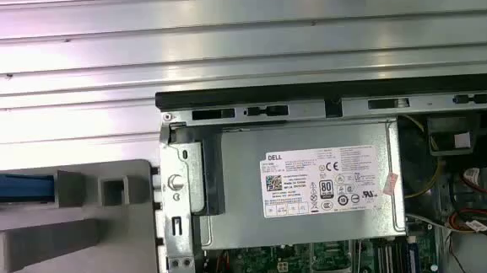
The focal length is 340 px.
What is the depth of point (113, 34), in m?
0.383
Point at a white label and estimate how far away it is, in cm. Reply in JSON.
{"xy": [325, 181], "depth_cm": 22.0}
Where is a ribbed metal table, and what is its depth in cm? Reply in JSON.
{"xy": [254, 32], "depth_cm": 38.7}
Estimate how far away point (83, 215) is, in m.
0.366
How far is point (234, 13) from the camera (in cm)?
38.7
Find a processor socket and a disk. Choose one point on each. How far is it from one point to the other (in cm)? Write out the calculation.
Processor socket: pixel (331, 270), depth ≈ 35.7 cm
Disk: pixel (25, 189), depth ≈ 29.4 cm
Offset in the image plane ≈ 29.6 cm
Depth offset = 35.7 - 29.4 = 6.3 cm
Total distance = √(offset in the image plane² + depth offset²) = √(29.6² + 6.3²) = 30.3 cm
